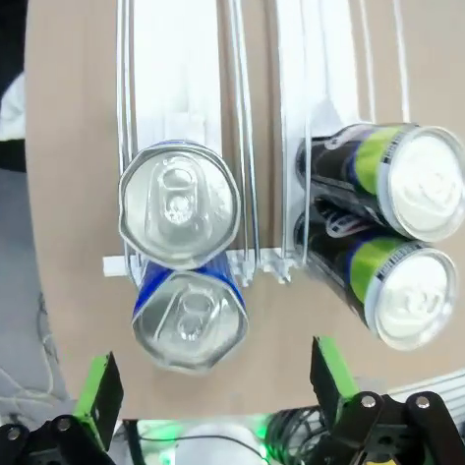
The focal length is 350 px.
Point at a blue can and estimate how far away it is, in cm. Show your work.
Position in the image: (191, 319)
Endpoints: (133, 321), (245, 308)
Size in the image = sqrt((245 - 133)**2 + (321 - 308)**2) = 113 px
Actual size ~ 5.0 cm
Distance = focal length * actual size / size in the image = 350 * 5.0 / 113 = 15.5 cm
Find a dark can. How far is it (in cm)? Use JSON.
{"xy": [396, 280], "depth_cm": 15.3}
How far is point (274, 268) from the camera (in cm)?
29.0
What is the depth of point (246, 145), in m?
0.27
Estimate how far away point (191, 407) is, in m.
0.34
